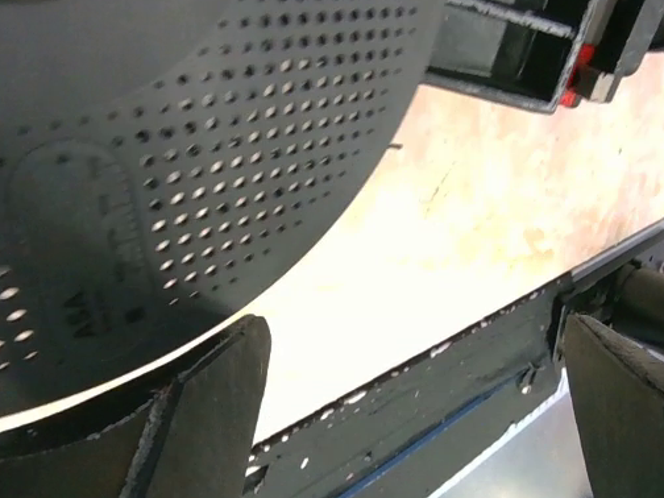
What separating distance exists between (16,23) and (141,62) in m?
0.018

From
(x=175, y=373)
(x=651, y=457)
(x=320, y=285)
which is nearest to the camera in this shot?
(x=651, y=457)

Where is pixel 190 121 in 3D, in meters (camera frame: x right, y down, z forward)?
(-0.027, -0.024, 0.114)

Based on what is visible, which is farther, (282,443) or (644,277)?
(644,277)

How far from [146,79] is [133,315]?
4.7cm

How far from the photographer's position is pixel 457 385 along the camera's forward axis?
35.1cm

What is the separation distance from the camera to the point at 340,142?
136 mm

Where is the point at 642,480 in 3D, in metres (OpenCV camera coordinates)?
(0.053, 0.040, 0.090)

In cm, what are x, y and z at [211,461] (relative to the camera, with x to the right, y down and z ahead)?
(-2.2, 4.0, 11.2)

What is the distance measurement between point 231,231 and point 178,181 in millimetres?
16

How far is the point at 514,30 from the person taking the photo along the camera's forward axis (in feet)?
0.531

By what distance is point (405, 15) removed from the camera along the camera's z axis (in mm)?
132

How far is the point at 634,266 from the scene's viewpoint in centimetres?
44.1

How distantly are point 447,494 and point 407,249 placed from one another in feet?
0.697

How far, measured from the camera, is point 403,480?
34.4 centimetres

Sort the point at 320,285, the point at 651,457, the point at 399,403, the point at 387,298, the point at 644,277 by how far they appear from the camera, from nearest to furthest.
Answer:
the point at 651,457
the point at 320,285
the point at 387,298
the point at 399,403
the point at 644,277

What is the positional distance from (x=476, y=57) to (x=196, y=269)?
10.0cm

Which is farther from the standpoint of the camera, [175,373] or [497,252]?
[497,252]

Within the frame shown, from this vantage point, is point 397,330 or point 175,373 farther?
point 397,330

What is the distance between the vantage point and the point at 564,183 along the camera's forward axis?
351 millimetres

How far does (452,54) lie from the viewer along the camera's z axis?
16.0 centimetres

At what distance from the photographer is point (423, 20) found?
0.444 feet

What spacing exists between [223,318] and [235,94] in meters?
0.050
